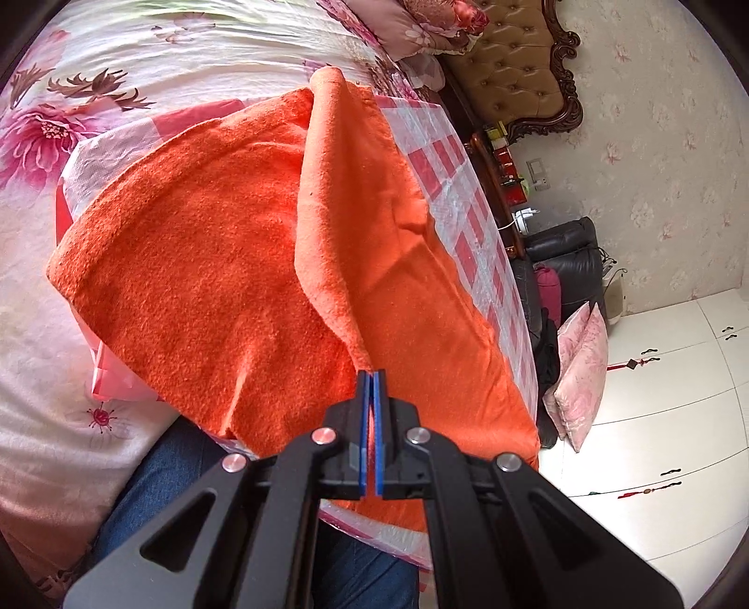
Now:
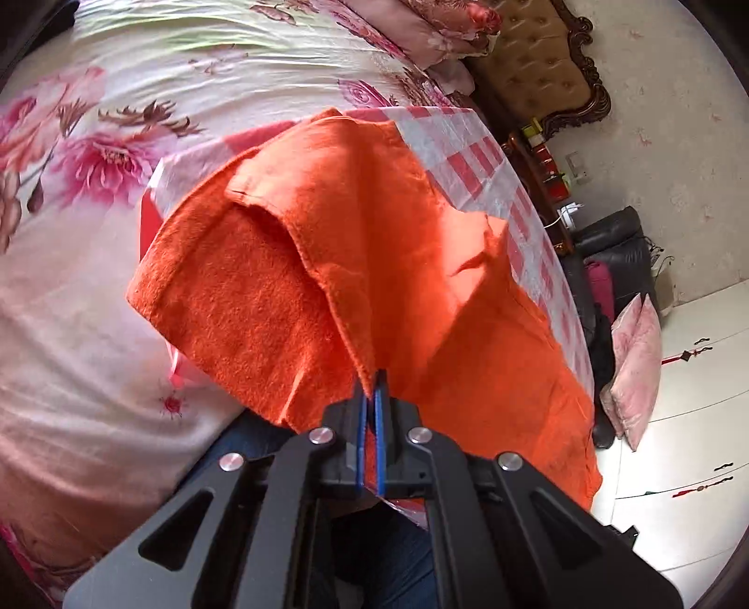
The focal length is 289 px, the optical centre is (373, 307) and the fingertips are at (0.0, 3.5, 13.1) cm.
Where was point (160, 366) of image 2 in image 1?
[85, 375]
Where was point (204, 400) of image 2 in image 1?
[132, 412]
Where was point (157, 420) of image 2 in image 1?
[88, 434]
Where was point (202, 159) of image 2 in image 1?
[123, 144]
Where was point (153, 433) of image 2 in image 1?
[84, 448]
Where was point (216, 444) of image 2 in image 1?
[147, 460]
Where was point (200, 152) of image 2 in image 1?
[122, 135]
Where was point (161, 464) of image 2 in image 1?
[95, 481]
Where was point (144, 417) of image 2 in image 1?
[74, 431]
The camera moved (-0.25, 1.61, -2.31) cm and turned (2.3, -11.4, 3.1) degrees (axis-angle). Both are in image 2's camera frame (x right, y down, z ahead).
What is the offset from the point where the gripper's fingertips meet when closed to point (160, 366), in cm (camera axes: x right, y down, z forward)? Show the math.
Same point in image 1: (85, 375)
Lens distortion: too large to triangulate
Estimated depth ≈ 17.0 cm
Right of the camera ≈ -16.1 cm
Down from the camera ≈ 4.4 cm
From the fingertips = (right, down, depth) − fingertips = (-16.1, 4.4, 17.0) − (0.0, 3.5, 13.1) = (-16.1, 0.9, 3.9) cm
Between the fingers? no
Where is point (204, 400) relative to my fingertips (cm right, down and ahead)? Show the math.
Same point in image 1: (132, 412)
Lens distortion: too large to triangulate
Estimated depth ≈ 19.4 cm
Right of the camera ≈ -13.6 cm
Down from the camera ≈ 7.5 cm
From the fingertips = (right, down, depth) − fingertips = (-13.6, 7.5, 19.4) − (0.0, 3.5, 13.1) = (-13.6, 4.0, 6.3) cm
Between the fingers? no
